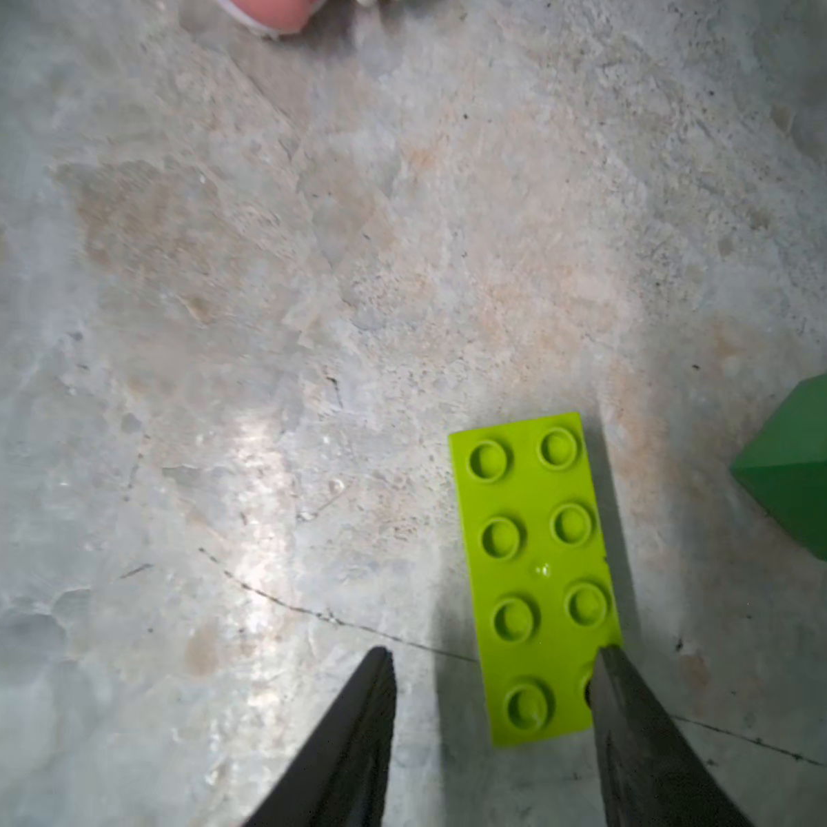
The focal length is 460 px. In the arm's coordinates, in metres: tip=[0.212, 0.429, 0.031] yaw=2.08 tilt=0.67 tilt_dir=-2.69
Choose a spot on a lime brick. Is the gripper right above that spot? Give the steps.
Lime brick: at (537, 573)
Where the gripper would land: (485, 665)
Error right in the picture ≈ 0.011 m
Error up in the picture ≈ 0.018 m
Picture right, in the arm's axes = (cos(yaw), sin(yaw)) = (cos(2.08), sin(2.08)) = (-0.487, 0.873)
Picture up, in the arm's axes = (-sin(yaw), cos(yaw)) = (-0.873, -0.487)
Move = error right · picture right + error up · picture up = 0.011 · (-0.487, 0.873) + 0.018 · (-0.873, -0.487) = (-0.021, 0.001) m
Goal = tip + move = (0.212, 0.429) + (-0.021, 0.001) = (0.191, 0.430) m
Distance to move = √((-0.021)² + 0.001²) = 0.021 m
Lined up (within 0.02 m)? 0.021 ≥ 0.02, so no
